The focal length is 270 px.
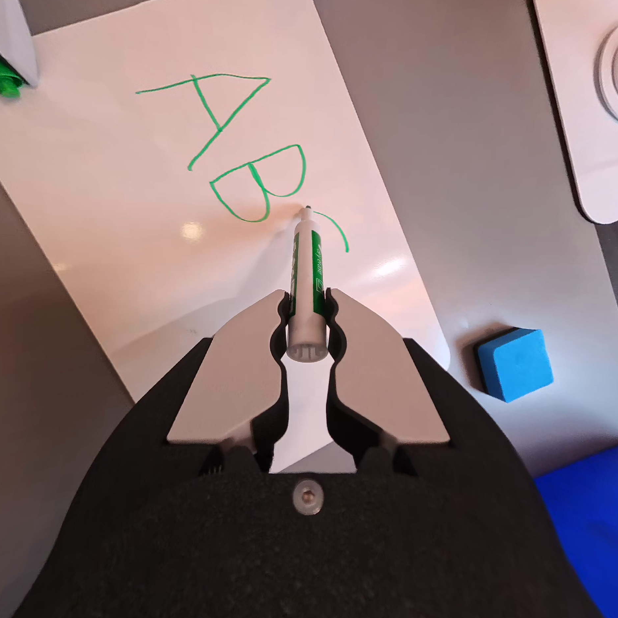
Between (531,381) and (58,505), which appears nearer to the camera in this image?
(58,505)

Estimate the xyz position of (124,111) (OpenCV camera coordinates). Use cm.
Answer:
(-11.8, -12.6, 17.0)

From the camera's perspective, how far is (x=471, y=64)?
0.698ft

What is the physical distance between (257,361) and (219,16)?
9.19 inches

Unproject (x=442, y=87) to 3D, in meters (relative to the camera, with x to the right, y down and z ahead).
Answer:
(0.104, -0.173, 0.209)

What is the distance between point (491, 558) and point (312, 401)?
0.554 feet

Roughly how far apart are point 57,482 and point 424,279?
301mm

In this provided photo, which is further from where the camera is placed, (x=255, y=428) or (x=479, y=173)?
(x=479, y=173)

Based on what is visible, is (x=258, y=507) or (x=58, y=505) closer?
(x=258, y=507)

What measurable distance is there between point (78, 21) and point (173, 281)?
0.165m

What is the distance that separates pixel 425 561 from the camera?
0.042 metres

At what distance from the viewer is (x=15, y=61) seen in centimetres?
14.2

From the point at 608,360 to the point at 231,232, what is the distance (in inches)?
14.44

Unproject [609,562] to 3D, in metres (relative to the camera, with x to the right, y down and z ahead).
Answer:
(0.192, 0.162, 0.170)

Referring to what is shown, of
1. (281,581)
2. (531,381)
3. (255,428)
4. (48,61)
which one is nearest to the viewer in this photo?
(281,581)

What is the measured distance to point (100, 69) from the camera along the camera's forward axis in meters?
0.167

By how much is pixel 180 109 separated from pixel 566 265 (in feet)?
1.111

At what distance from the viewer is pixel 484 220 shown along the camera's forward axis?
22.4 centimetres

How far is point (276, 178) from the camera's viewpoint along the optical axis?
190 mm

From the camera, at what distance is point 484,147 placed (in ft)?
0.720

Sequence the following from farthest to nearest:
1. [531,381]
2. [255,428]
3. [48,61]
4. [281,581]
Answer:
[531,381], [48,61], [255,428], [281,581]

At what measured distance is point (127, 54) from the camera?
169 mm

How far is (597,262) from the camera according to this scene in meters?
0.248
